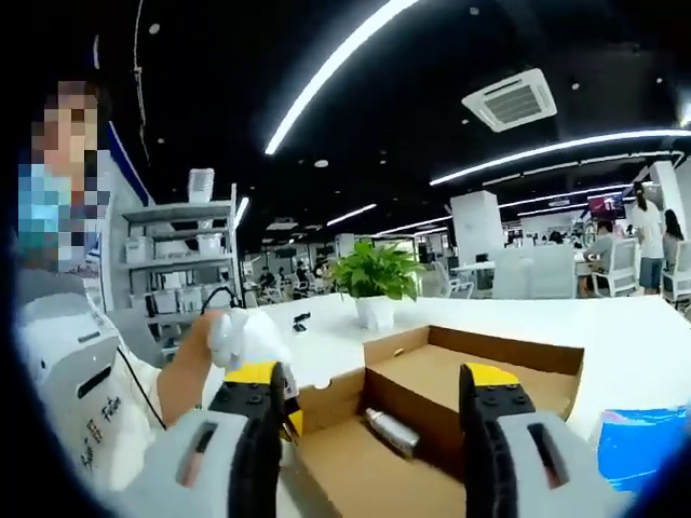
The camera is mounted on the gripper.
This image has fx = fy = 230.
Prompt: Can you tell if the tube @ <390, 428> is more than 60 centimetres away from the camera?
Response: No

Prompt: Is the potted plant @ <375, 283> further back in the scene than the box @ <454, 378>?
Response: Yes

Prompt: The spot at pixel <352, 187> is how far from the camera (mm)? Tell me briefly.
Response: In camera coordinates, the spot at pixel <352, 187> has a depth of 4324 millimetres.

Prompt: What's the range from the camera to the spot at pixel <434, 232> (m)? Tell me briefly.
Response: Looking through the camera, the spot at pixel <434, 232> is about 5.287 metres away.

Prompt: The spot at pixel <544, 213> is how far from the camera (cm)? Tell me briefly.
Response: The spot at pixel <544, 213> sits 408.9 centimetres from the camera.

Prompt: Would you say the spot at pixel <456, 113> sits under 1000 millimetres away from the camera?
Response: No

